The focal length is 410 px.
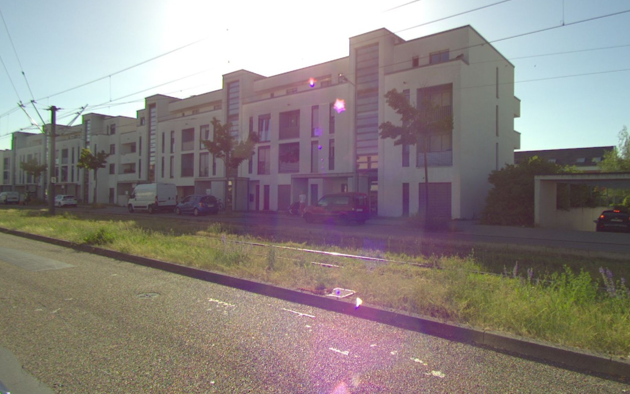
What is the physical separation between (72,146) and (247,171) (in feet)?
137

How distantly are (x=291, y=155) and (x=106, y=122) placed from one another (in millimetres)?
39002

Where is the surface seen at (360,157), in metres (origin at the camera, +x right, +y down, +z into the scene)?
(3.47, -2.91, 31.16)

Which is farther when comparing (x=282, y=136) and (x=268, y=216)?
(x=282, y=136)

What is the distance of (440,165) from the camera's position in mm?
26262

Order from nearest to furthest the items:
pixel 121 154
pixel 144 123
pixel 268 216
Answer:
pixel 268 216 → pixel 144 123 → pixel 121 154

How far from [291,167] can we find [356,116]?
33.0 feet

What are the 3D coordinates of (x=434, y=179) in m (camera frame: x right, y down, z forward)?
(7.73, -1.07, 26.32)

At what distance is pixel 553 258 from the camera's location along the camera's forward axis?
9873mm

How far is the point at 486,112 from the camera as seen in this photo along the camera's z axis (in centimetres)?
2902

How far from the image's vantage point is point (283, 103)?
3540 centimetres

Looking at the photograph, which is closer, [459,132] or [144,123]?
[459,132]

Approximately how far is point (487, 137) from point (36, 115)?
3022cm

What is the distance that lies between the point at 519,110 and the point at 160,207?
31922mm

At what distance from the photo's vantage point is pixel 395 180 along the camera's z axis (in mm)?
28215

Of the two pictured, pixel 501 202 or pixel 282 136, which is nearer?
pixel 501 202

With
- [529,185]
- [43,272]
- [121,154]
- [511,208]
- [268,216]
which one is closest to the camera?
[43,272]

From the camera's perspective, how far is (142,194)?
35.2 metres

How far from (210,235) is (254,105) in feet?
82.4

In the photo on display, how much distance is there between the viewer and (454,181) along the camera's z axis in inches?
1004

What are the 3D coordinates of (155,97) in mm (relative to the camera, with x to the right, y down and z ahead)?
(-19120, -11598, 49340)

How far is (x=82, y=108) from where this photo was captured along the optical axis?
28293 mm

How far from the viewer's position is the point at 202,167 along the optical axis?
43.3 m
